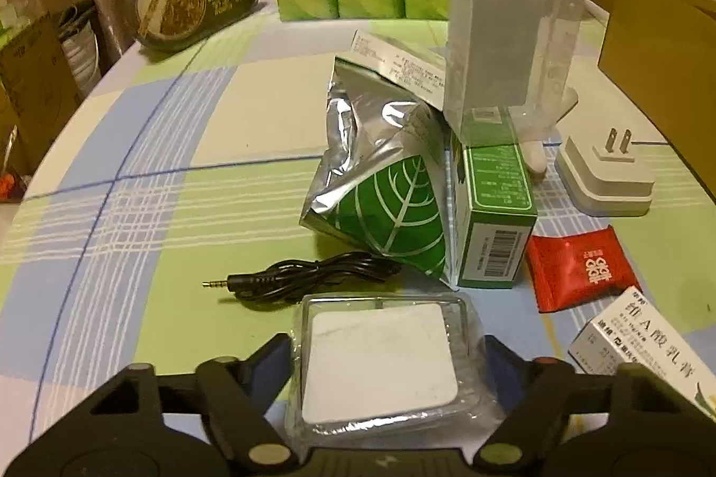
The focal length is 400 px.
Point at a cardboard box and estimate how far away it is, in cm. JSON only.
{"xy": [494, 215], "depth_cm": 16.1}
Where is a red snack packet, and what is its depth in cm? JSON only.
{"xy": [574, 270], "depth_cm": 18.7}
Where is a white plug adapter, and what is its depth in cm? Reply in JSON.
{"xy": [606, 181], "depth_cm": 21.7}
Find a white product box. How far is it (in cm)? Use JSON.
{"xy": [630, 332], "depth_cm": 14.7}
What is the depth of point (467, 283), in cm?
19.6
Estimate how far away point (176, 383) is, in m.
0.08
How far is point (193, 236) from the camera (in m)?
0.22
